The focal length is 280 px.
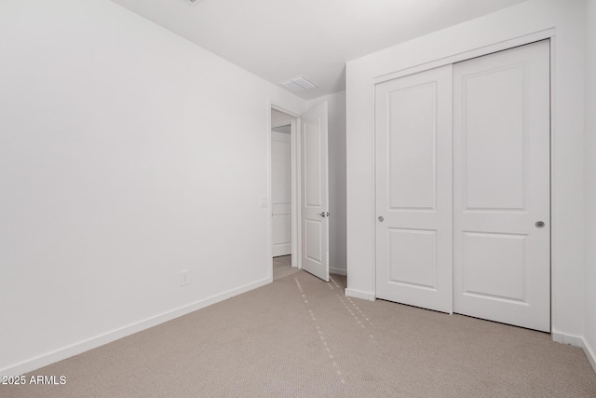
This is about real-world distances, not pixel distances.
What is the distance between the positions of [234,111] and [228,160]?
0.57 m

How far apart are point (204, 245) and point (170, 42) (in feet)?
6.27

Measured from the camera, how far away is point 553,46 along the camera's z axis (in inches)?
82.6

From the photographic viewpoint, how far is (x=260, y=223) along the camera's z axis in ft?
11.6

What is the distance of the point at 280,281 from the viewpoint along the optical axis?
3727 millimetres

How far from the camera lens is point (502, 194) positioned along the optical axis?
2355mm

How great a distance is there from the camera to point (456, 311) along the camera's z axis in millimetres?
2586

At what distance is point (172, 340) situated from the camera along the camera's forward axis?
7.02ft

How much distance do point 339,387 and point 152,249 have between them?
1804 mm

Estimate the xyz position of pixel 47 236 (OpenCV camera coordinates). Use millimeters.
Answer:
(-1634, 243, 1843)

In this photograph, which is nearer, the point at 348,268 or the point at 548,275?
the point at 548,275

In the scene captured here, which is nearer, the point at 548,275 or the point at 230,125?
the point at 548,275

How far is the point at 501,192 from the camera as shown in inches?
92.9

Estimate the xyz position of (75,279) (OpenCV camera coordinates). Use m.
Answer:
(-1.54, 0.55, 1.96)

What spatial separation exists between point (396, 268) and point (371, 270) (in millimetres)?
256

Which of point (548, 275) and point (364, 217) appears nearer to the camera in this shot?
point (548, 275)

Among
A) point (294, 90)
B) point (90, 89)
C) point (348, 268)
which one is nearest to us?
point (90, 89)

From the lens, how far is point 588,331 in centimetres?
189

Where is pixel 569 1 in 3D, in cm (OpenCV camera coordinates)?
(195, -142, 203)

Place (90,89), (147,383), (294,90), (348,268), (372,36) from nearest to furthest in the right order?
1. (147,383)
2. (90,89)
3. (372,36)
4. (348,268)
5. (294,90)

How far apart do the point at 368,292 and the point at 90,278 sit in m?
2.47

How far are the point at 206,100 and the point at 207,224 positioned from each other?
1258 mm

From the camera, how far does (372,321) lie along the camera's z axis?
2453 mm
